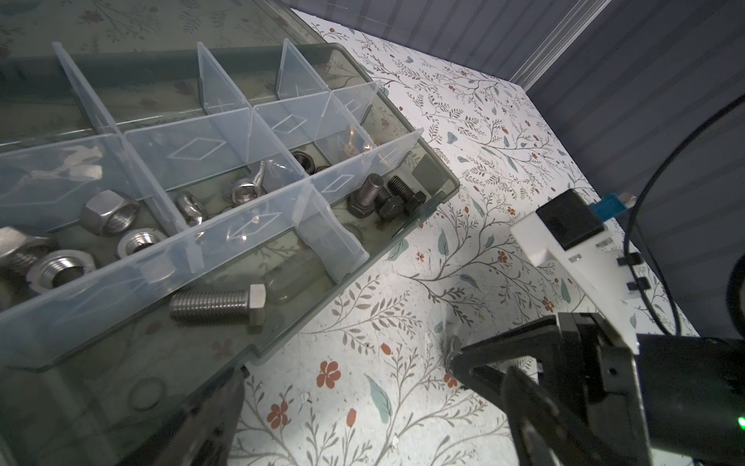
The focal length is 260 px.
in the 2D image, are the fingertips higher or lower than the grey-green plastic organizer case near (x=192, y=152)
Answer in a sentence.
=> In the 2D image, the fingertips appear lower than the grey-green plastic organizer case near (x=192, y=152).
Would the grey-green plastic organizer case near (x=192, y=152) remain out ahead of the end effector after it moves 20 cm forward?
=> No.
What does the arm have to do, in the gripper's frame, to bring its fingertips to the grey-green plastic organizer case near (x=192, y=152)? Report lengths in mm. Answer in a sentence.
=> In the end effector's own frame, reaching the grey-green plastic organizer case near (x=192, y=152) takes a move of 117 mm to the left, 55 mm up and 112 mm forward.
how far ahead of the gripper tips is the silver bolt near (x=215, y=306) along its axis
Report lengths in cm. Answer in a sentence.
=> Along the tool axis, the silver bolt near (x=215, y=306) sits beyond the tool tip by 5 cm.
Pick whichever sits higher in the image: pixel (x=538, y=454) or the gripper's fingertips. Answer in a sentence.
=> In the image, the gripper's fingertips appear higher than pixel (x=538, y=454).
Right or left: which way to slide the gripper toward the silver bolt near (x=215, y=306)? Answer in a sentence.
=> The side of the gripper that the silver bolt near (x=215, y=306) is on is the left.
